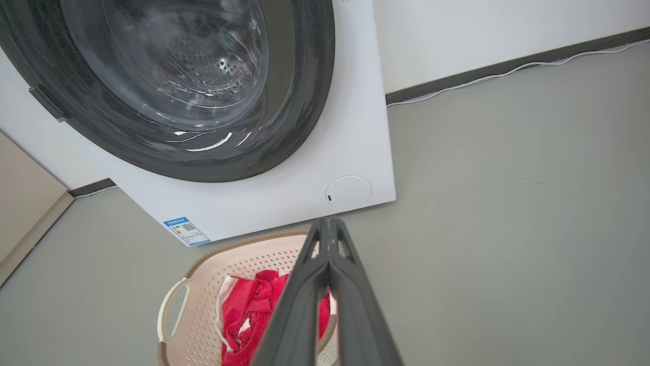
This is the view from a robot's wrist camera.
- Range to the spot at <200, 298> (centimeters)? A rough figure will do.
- 43 cm.
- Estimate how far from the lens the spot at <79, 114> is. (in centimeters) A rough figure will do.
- 37 cm.
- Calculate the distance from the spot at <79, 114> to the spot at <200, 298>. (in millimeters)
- 351 mm.
